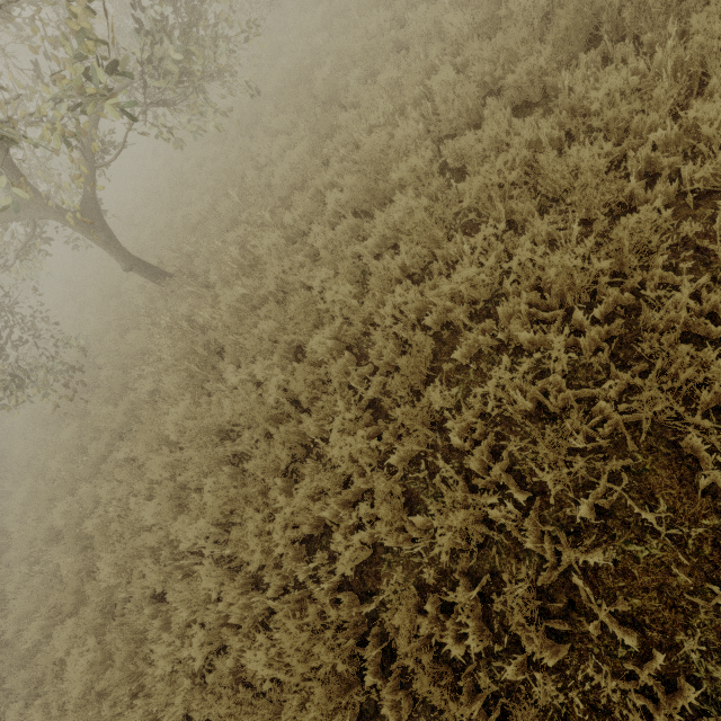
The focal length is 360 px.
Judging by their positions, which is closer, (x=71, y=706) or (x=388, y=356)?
(x=388, y=356)

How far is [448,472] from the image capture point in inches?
141

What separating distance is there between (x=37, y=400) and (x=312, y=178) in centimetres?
1306

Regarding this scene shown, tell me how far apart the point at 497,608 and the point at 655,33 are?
635 centimetres

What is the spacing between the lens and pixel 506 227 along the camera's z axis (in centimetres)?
450

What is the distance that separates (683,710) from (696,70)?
546 centimetres

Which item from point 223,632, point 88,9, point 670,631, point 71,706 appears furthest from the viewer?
point 71,706

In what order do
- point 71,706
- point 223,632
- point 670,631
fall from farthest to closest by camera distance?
point 71,706 > point 223,632 > point 670,631

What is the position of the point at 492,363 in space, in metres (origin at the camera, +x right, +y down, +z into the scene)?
(1.45, 0.03, 3.96)

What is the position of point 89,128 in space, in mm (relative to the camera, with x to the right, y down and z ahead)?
(-5499, -4699, 7316)

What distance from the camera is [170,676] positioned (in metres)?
4.58

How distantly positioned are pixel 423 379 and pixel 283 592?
123 inches

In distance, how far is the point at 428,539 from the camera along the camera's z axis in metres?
3.62

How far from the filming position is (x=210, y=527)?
5094mm

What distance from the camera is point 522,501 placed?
3.05 metres

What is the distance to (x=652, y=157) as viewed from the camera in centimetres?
356

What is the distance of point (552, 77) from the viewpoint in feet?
15.4

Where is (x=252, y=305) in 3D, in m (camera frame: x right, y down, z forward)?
(-2.13, -1.08, 7.13)

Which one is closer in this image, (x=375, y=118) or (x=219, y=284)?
(x=375, y=118)

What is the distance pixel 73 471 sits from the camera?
8.84 m

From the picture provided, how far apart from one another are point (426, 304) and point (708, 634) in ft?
12.0

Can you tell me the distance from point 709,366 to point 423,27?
7188mm
